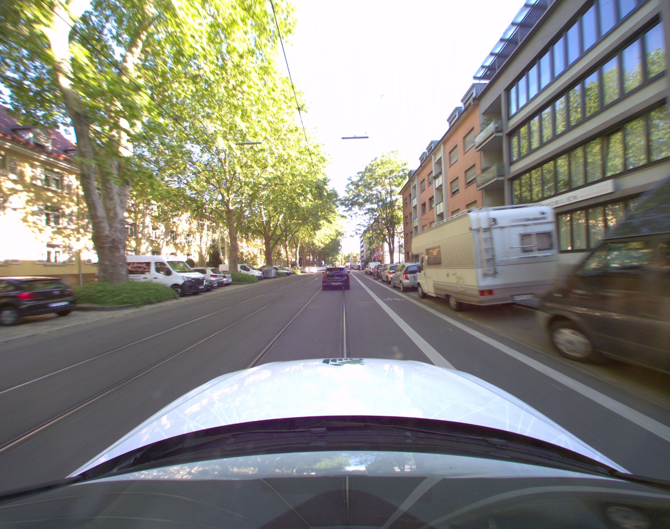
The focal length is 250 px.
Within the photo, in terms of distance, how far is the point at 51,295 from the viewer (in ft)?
27.1

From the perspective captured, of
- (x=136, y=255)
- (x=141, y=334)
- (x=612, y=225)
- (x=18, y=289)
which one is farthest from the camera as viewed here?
(x=136, y=255)

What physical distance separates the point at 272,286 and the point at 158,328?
12.8 m

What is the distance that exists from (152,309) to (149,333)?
5.58 m

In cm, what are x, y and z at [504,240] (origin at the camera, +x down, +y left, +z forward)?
(-58, -430, 652)

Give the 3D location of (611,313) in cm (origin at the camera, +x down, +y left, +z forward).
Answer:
(65, -357, 330)

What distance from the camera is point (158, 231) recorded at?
3081 cm

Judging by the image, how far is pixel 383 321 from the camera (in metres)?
6.63

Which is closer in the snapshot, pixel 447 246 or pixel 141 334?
pixel 141 334

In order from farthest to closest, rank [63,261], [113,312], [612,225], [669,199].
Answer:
[63,261], [113,312], [612,225], [669,199]

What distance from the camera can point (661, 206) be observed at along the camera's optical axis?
283cm

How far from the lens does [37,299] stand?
25.8 ft

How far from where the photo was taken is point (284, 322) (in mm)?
6862

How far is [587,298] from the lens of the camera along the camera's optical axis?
11.8ft

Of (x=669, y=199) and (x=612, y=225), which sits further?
(x=612, y=225)

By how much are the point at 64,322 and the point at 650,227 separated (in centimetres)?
1335

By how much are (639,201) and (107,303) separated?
15.2 meters

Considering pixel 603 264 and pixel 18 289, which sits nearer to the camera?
pixel 603 264

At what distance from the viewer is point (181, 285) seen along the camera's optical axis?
46.7ft

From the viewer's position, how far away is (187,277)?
1418 cm

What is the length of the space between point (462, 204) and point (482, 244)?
17.7 m

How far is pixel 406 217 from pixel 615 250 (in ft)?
131

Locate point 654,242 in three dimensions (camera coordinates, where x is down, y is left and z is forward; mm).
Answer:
(-231, -3587, 2858)
